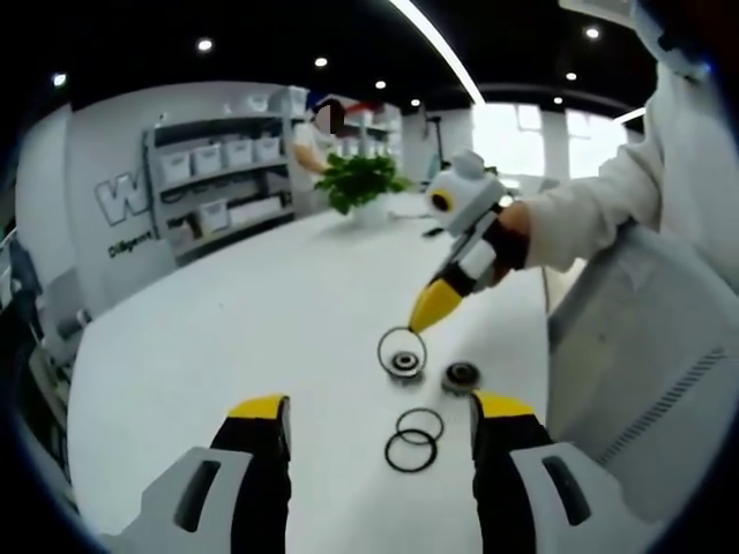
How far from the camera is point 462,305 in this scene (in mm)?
381

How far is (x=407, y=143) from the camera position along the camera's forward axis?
463.9cm

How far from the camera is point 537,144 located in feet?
11.646

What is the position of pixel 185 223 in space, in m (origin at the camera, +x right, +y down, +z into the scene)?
(-1.715, -0.546, 1.670)

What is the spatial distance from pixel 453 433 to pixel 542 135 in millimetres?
5528

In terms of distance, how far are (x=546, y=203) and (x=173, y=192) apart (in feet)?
8.462

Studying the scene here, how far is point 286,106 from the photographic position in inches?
80.35

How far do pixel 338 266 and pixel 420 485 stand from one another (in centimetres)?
51.0

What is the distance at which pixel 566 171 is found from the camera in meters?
3.425

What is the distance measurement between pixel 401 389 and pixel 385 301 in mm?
192

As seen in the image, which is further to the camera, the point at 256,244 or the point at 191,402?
the point at 256,244

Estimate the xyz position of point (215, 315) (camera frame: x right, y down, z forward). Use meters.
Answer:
(-0.332, 0.065, 0.427)

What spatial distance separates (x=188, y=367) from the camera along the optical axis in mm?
284

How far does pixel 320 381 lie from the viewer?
10.52 inches

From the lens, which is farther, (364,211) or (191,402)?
(364,211)

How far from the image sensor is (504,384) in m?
0.228

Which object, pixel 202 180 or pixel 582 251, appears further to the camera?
pixel 202 180

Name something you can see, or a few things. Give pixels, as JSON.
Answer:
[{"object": "rings", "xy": [410, 451]}]
